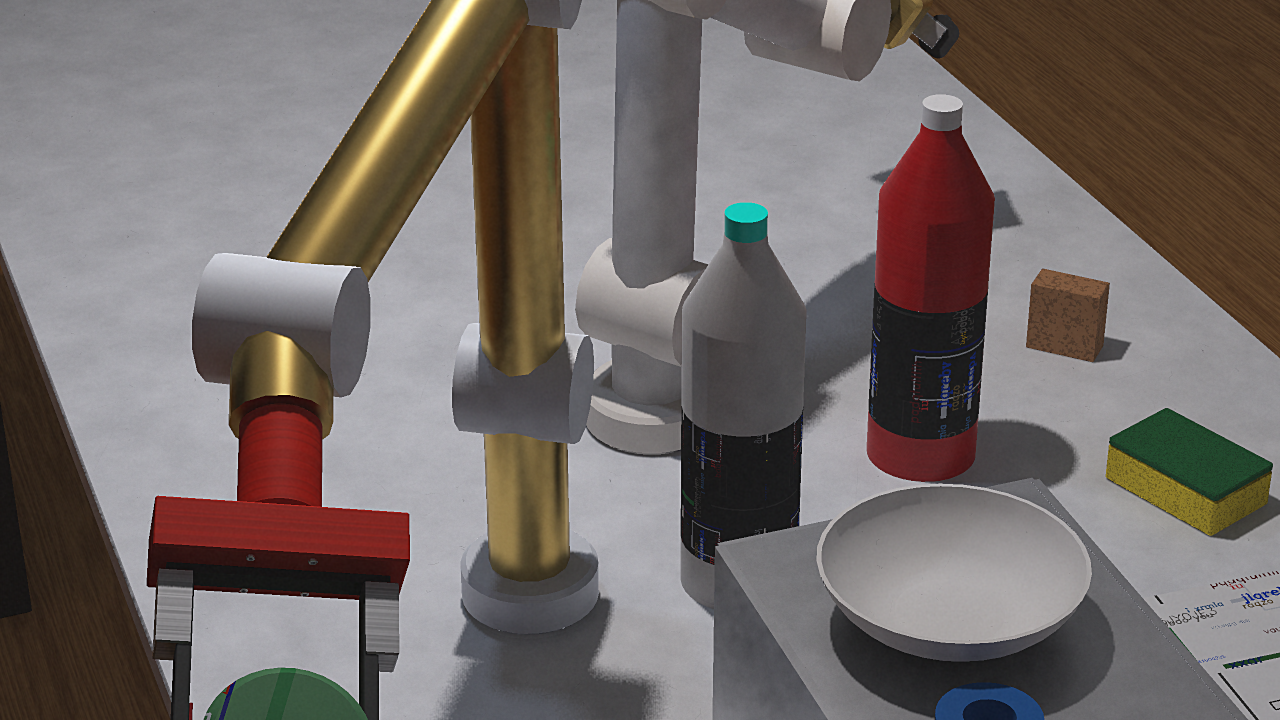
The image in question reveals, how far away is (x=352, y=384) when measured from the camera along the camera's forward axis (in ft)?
5.12

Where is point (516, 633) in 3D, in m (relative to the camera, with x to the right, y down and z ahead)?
(-0.090, 0.199, 1.917)

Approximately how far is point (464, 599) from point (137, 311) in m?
0.54

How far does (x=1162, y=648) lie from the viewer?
64.83 inches

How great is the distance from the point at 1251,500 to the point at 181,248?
997 millimetres

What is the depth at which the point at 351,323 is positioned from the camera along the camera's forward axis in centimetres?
154.6

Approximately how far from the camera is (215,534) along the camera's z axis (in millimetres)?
1436

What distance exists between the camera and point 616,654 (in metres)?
1.90

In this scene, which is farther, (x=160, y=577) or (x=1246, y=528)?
(x=1246, y=528)

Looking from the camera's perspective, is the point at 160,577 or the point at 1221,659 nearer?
the point at 160,577

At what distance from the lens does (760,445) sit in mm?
1868

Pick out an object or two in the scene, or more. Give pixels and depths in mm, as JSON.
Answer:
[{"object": "bowl", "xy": [953, 570], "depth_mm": 1710}]

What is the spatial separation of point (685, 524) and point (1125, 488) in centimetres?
37.9

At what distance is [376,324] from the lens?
2.30m

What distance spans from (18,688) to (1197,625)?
4.762ft

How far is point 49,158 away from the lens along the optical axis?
258.0 centimetres

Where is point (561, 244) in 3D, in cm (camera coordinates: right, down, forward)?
(-5.4, -7.9, 179.9)
